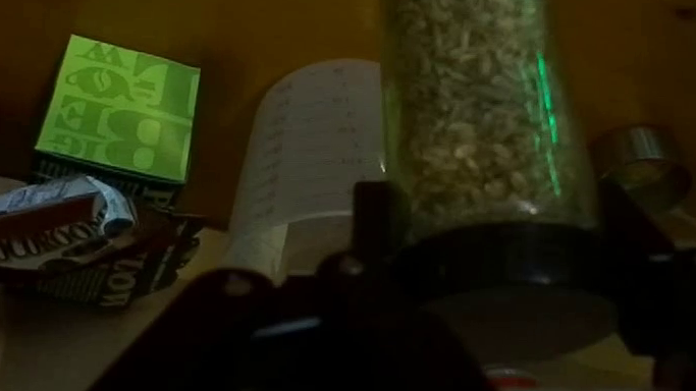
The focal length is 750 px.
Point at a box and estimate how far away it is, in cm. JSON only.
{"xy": [118, 118], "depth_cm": 35.8}
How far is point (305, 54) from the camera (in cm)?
39.2
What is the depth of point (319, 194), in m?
0.316
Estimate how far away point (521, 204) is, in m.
0.141
